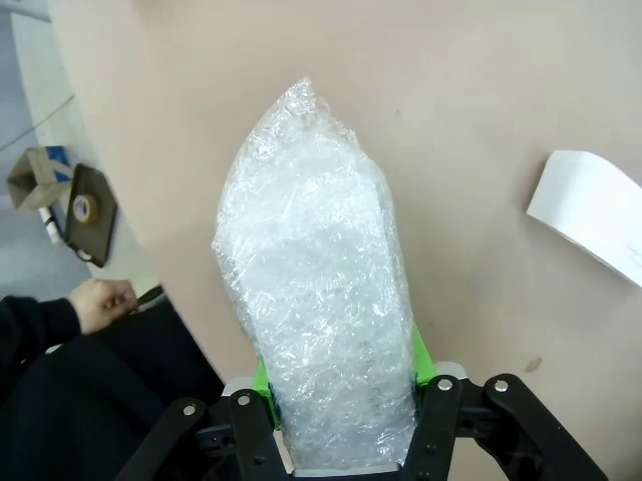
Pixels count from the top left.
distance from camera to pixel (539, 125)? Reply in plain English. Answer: Along the camera's viewing axis, pixel (539, 125) is 207 millimetres out.
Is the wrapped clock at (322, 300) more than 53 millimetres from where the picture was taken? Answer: yep
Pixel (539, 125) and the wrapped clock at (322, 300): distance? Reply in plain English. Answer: Between pixel (539, 125) and the wrapped clock at (322, 300), the distance is 204 millimetres.
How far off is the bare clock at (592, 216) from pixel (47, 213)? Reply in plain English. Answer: Measured in 3D, the distance from pixel (47, 213) to the bare clock at (592, 216) is 1884 millimetres.
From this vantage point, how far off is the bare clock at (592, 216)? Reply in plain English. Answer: The bare clock at (592, 216) has a depth from the camera of 152 millimetres.
